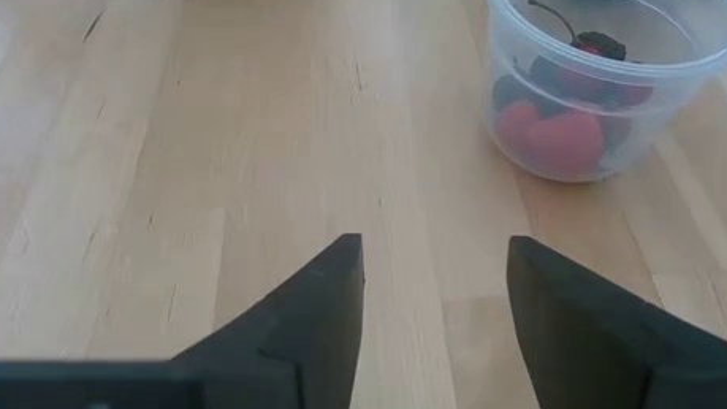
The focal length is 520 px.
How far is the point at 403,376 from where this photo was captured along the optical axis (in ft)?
0.643

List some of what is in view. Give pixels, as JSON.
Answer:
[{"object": "tupperware", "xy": [616, 48]}]

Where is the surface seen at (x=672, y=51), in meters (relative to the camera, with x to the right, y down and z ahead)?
(0.150, -0.074, 0.243)

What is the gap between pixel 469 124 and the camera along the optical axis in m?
0.272

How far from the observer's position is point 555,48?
0.621 ft

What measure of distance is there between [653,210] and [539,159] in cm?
6.0

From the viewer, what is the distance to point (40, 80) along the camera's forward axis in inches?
11.54

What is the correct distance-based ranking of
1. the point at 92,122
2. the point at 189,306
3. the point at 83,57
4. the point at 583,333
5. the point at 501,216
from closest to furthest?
the point at 583,333 → the point at 189,306 → the point at 501,216 → the point at 92,122 → the point at 83,57

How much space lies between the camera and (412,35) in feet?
1.037

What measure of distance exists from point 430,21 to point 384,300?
0.193 m

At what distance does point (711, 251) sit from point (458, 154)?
123mm

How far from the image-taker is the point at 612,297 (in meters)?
0.077

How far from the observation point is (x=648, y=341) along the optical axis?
0.208ft

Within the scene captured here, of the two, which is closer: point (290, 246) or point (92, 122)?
point (290, 246)

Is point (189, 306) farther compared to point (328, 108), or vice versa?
point (328, 108)

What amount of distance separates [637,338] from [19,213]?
259 mm

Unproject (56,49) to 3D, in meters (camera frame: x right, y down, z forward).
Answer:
(-0.180, -0.091, 0.308)

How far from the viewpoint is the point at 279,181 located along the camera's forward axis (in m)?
0.250
